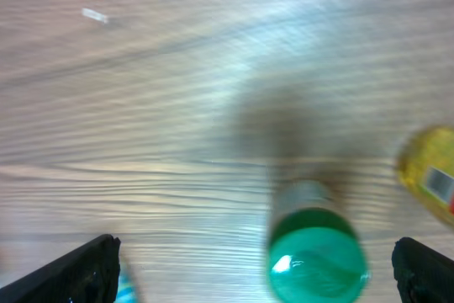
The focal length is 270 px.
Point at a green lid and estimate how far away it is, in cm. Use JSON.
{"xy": [317, 266], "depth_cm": 15.9}
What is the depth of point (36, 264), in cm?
28.4
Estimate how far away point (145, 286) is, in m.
0.283
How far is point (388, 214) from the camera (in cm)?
24.6
